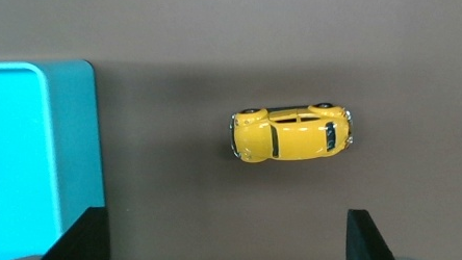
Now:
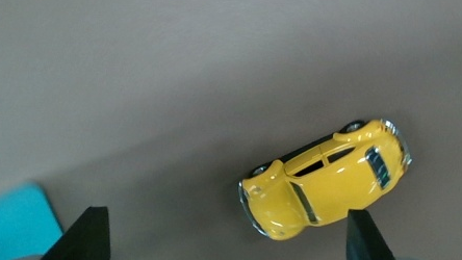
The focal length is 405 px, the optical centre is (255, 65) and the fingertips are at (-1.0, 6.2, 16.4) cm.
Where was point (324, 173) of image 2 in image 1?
[294, 126]
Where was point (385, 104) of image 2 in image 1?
[349, 99]
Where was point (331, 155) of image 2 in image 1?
[303, 117]
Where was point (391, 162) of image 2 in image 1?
[340, 138]
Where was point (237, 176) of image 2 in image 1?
[234, 109]
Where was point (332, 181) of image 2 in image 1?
[296, 134]
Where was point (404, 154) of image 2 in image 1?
[349, 136]
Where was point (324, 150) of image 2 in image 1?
[299, 112]
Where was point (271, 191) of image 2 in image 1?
[253, 127]
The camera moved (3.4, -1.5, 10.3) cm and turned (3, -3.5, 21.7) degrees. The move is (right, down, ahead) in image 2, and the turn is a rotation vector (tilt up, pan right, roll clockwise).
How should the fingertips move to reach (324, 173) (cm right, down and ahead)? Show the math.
Match in image 1: (294, 126)
Lens distortion: small
Corrected for the turn = (294, 126) rotated by (-3, 3.5, -21.7) degrees = (343, 124)
Shift in y = 124 − 173 = -49 px
Pixels from centre = 124 − 65 = 59 px
Depth = (focal length × move down − pixels from centre × move ahead) / shift = (405 × (-1.5) − 59 × 10.3) / (-49) = (-607.5 − 607.7) / (-49) = -1215.2 / (-49) = 24.8 cm
Right of the camera = (x − centre x) × depth / focal length = (324 − 255) × 24.8 / 405 = 4.2 cm
Down from the camera = (y − centre y) × depth / focal length = (173 − 65) × 24.8 / 405 = 6.6 cm
From the fingertips = (right, down, depth) − fingertips = (4.2, 6.6, 24.8) − (-1.0, 6.2, 16.4) = (5.2, 0.4, 8.4) cm
Would the fingertips close on that exact spot? no
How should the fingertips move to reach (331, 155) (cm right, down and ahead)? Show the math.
Match in image 1: (303, 117)
Lens distortion: small
Corrected for the turn = (303, 117) rotated by (-3, 3.5, -21.7) degrees = (348, 112)
Shift in y = 112 − 155 = -43 px
Pixels from centre = 112 − 65 = 47 px
Depth = (focal length × move down − pixels from centre × move ahead) / shift = (405 × (-1.5) − 47 × 10.3) / (-43) = (-607.5 − 484.1) / (-43) = -1091.6 / (-43) = 25.4 cm
Right of the camera = (x − centre x) × depth / focal length = (331 − 255) × 25.4 / 405 = 4.8 cm
Down from the camera = (y − centre y) × depth / focal length = (155 − 65) × 25.4 / 405 = 5.6 cm
From the fingertips = (right, down, depth) − fingertips = (4.8, 5.6, 25.4) − (-1.0, 6.2, 16.4) = (5.8, -0.6, 9.0) cm
Would the fingertips close on that exact spot? no
